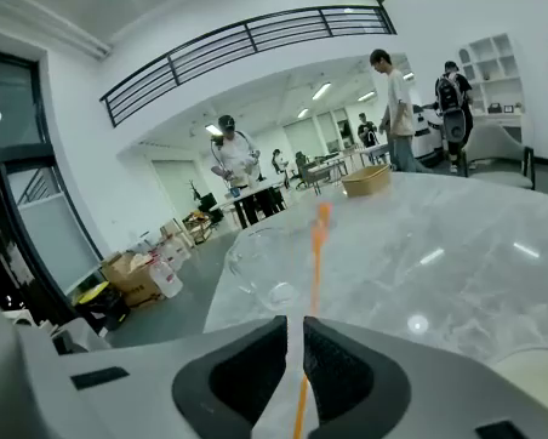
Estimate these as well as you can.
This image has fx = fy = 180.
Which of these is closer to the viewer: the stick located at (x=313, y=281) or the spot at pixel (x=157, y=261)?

stick located at (x=313, y=281)

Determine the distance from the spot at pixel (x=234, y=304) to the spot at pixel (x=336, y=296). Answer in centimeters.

17.6

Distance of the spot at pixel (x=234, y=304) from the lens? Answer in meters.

0.299

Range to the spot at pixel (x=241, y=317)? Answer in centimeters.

26.2

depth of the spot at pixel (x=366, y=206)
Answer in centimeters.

44.0

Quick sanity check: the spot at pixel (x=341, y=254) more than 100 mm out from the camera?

Yes.

